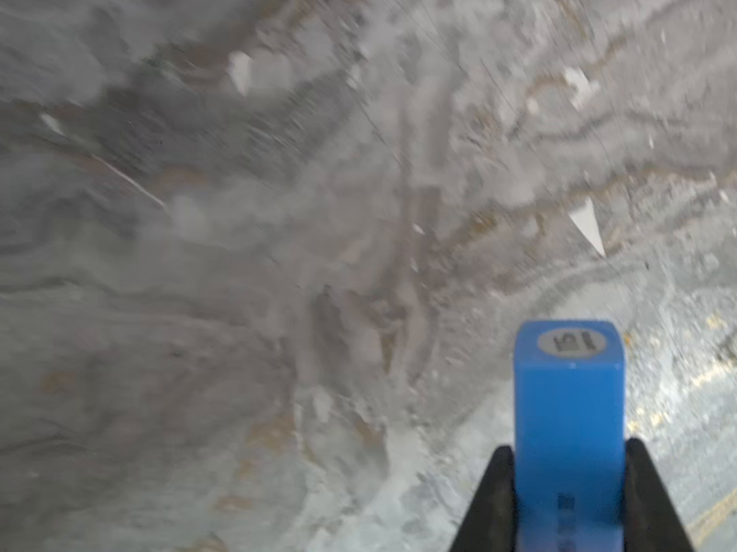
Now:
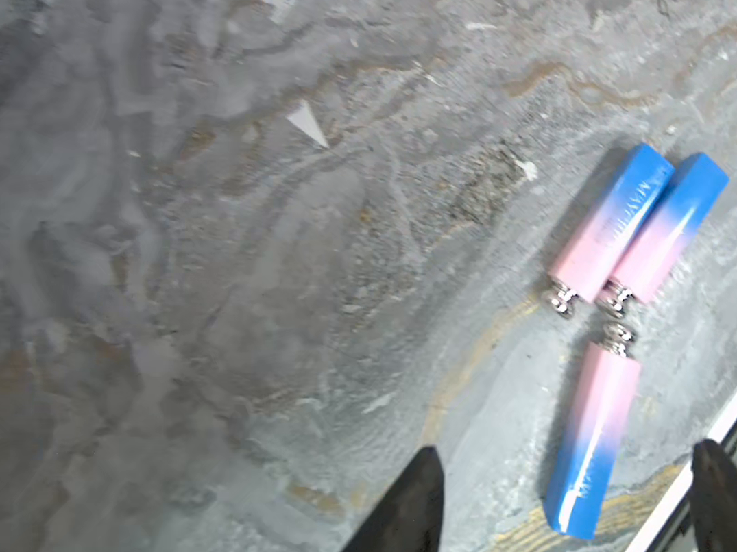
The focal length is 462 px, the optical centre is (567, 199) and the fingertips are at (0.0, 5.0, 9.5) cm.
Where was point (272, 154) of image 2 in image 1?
[548, 254]
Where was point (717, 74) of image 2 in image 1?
out of view
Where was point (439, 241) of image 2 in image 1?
[699, 383]
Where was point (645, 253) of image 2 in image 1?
out of view
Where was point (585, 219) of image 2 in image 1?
out of view
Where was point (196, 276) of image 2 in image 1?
[455, 371]
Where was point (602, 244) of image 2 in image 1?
out of view
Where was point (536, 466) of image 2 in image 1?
out of view
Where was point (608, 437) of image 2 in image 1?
out of view
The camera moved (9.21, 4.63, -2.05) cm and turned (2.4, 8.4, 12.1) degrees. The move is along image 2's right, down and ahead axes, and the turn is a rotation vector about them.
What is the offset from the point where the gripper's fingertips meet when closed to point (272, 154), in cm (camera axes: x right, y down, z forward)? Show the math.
In image 1: (548, 254)
Lens distortion: small
Without the rotation = (548, 254) rotated by (-2.4, -8.4, -12.1) degrees = (494, 285)
Parallax in x = 494 - 272 = 222 px
Pixels from centre = 494 - 567 = -73 px
Depth = (focal length × move right - pixels from centre × move ahead) / parallax = (462 × 9.21 - (-73) × (-2.05)) / 222 = (4255.02 - 149.65) / 222 = 4105.37 / 222 = 18.5 cm
Right of the camera = (x - centre x) × depth / focal length = (272 - 567) × 18.5 / 462 = -11.8 cm
Down from the camera = (y - centre y) × depth / focal length = (154 - 199) × 18.5 / 462 = -1.8 cm
From the fingertips = (right, down, depth) - fingertips = (-11.8, -1.8, 18.5) - (0.0, 5.0, 9.5) = (-11.8, -6.8, 9.0) cm
Would closing now pinch that exact spot? no
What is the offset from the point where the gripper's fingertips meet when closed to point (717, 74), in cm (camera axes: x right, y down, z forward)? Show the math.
In image 1: out of view, so can't triangulate
Depth ≈ 23.7 cm
Right of the camera ≈ 7.7 cm
Down from the camera ≈ -6.0 cm
From the fingertips = (right, down, depth) - fingertips = (7.7, -6.0, 23.7) - (0.0, 5.0, 9.5) = (7.7, -11.0, 14.2) cm
Would closing now pinch that exact spot? no
